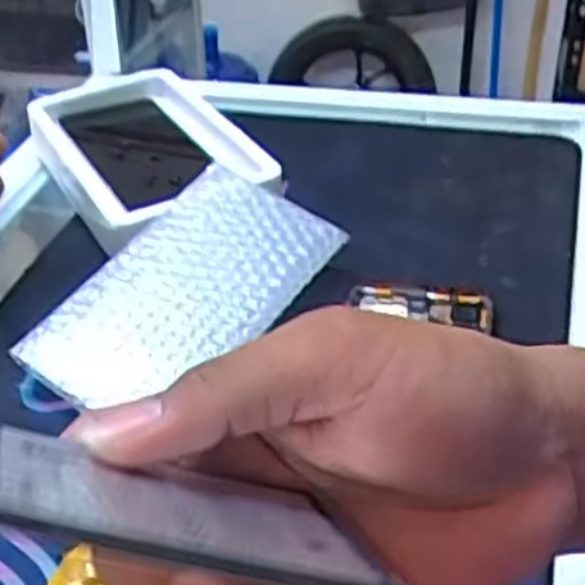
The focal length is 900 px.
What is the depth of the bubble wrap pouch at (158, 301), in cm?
44.9
